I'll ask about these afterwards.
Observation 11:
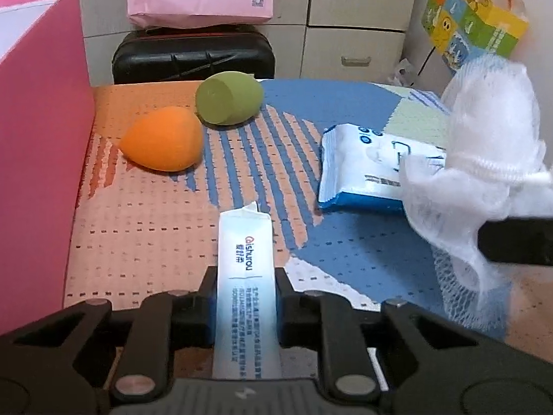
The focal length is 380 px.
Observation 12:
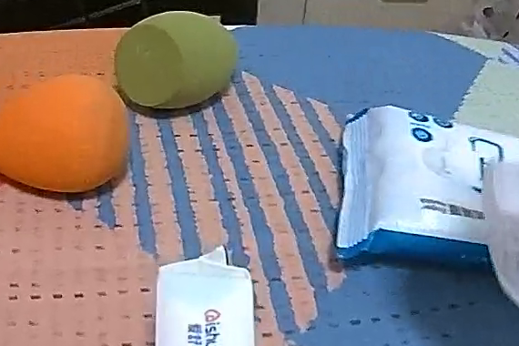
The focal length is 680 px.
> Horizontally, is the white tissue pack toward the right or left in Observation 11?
right
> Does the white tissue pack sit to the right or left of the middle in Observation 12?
right
